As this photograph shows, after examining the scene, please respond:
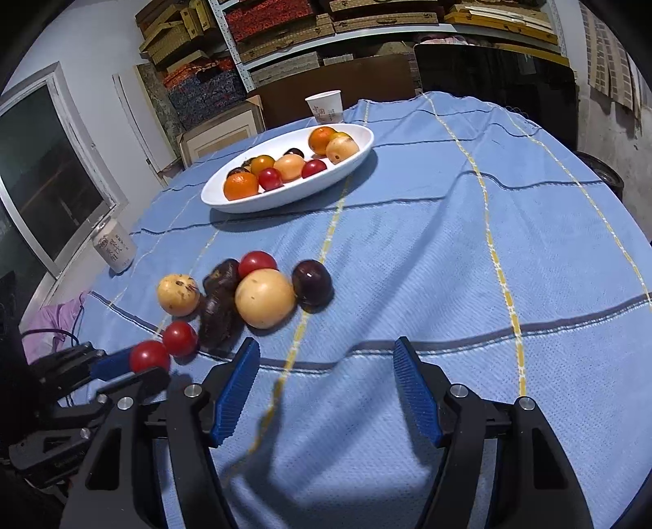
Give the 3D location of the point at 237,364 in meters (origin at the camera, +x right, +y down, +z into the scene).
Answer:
(-0.036, 0.035, 0.092)

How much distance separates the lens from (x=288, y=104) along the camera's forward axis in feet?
3.653

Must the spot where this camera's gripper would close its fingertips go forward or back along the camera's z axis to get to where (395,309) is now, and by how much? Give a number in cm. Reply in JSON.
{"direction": "forward", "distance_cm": 2.4}

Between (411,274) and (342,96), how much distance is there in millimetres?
1285

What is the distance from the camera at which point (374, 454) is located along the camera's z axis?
0.332 ft

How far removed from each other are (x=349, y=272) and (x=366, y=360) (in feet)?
0.267

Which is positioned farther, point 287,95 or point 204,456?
point 287,95

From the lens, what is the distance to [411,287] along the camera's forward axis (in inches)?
6.30

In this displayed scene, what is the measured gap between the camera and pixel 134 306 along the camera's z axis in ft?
0.818

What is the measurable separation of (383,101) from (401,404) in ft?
4.444

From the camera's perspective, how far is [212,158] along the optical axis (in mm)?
620

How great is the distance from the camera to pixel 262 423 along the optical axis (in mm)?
128

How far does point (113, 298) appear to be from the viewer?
27.9cm

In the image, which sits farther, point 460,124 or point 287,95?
point 287,95

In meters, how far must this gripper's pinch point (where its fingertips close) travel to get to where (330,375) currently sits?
0.019

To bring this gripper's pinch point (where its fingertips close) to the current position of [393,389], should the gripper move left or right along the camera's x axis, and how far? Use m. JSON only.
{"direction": "right", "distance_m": 0.033}

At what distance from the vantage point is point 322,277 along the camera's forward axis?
167mm

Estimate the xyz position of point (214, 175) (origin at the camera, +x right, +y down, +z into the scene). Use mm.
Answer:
(-182, -165, 355)

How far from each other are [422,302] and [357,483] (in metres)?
0.112

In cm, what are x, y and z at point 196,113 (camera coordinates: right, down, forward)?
(-87.9, -110.2, 124.5)

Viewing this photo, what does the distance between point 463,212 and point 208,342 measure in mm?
219

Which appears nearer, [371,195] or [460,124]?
[371,195]

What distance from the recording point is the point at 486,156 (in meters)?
0.219

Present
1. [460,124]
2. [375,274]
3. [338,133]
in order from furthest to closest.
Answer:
[460,124], [338,133], [375,274]

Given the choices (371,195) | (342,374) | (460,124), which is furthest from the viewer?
(460,124)

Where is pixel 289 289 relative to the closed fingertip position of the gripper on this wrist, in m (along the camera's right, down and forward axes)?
(-0.027, -0.029, 0.041)

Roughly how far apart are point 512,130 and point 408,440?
443mm
